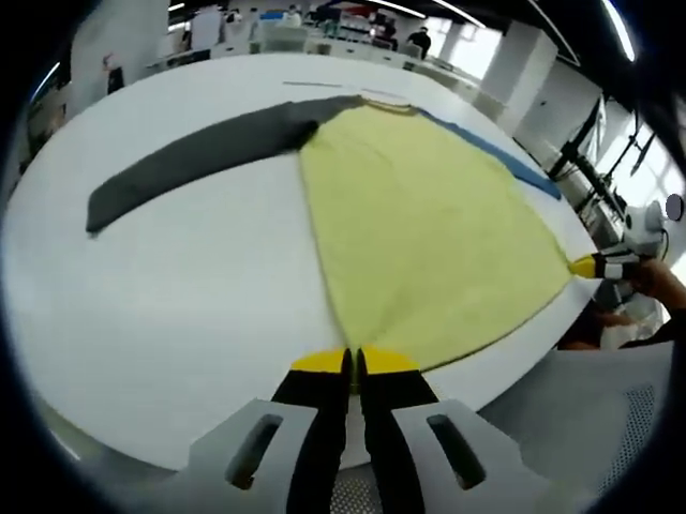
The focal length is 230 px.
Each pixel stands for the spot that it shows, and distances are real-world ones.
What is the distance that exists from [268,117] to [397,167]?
0.613 ft

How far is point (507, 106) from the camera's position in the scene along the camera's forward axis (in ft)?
8.612

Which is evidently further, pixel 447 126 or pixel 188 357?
pixel 447 126

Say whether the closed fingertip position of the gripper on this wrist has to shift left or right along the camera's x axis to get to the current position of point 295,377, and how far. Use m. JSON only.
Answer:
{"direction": "left", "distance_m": 0.021}

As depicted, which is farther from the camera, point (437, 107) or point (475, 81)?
point (475, 81)

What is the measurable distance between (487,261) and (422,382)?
151 millimetres

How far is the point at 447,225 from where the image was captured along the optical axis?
0.196 meters

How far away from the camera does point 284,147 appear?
0.217 meters

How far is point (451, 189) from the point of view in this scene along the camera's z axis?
0.236 meters

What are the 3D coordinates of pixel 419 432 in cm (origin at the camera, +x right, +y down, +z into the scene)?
(2.0, 5.3, 4.9)

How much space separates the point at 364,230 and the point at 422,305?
0.069m

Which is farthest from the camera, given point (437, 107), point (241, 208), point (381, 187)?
point (437, 107)

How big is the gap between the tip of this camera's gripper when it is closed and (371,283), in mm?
39

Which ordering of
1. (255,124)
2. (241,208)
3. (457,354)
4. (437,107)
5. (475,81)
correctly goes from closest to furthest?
(457,354) → (241,208) → (255,124) → (437,107) → (475,81)

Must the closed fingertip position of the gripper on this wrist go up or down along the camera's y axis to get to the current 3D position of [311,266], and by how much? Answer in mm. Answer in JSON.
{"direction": "up", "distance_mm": 41}

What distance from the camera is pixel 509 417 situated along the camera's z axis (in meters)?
0.101

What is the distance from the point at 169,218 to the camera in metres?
0.138

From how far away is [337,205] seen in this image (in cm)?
17.9

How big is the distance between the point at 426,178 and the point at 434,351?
7.21 inches

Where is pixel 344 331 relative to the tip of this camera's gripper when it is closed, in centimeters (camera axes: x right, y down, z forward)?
(-0.2, -0.5, 0.1)

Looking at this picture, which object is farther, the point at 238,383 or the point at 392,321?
the point at 392,321

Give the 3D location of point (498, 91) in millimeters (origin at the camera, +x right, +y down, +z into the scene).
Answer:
(2615, -2867, 2645)

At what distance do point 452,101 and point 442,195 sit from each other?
669 millimetres

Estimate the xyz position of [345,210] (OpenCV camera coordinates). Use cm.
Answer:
(-0.5, -3.3, 17.7)

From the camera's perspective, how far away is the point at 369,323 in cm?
12.9

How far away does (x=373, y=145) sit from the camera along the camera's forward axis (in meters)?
0.252
